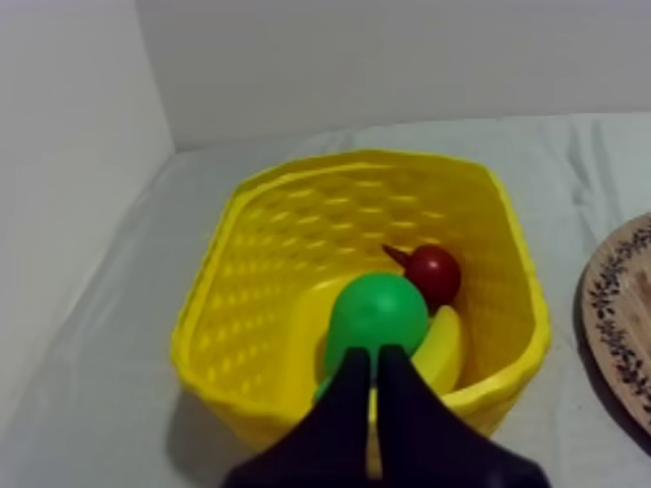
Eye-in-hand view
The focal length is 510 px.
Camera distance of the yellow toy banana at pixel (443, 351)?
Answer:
31.1 centimeters
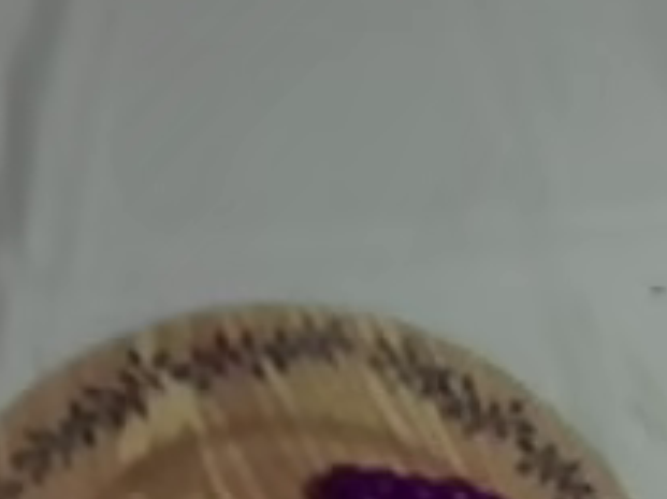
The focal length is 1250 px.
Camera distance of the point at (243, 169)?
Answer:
61.5 centimeters
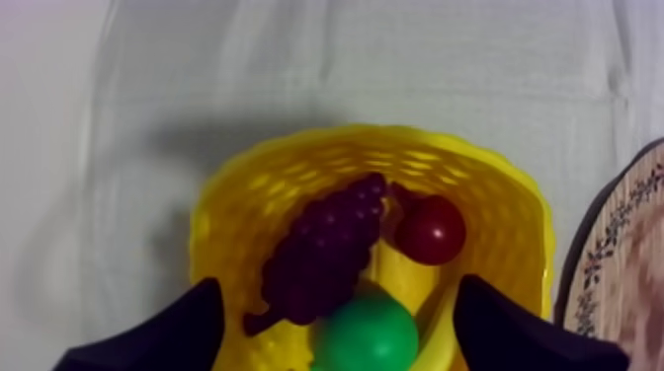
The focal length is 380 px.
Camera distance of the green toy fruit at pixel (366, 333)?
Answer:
23.6 centimeters
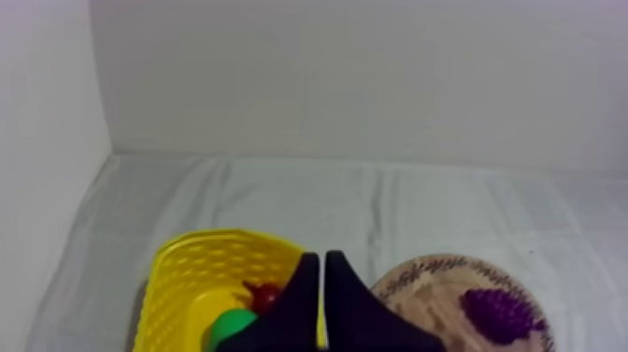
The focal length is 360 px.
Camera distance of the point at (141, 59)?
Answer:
59.1 centimeters
